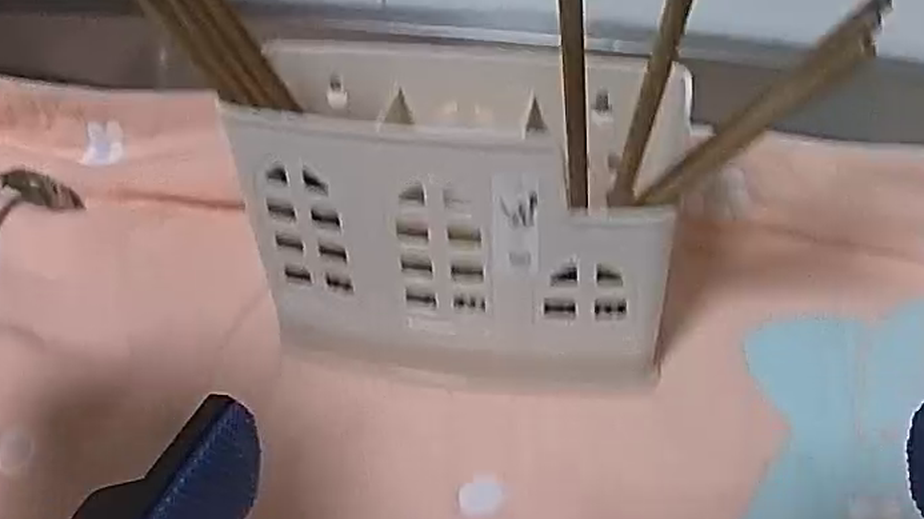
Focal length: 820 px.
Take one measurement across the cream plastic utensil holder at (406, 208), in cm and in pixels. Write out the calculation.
Actual size ≈ 15.2 cm
Edges: (445, 373), (452, 45)
Size in the image = √((452 − 445)² + (373 − 45)²) = 328 px
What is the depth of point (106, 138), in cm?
50.3
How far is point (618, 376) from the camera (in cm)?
38.0
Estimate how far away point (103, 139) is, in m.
0.503
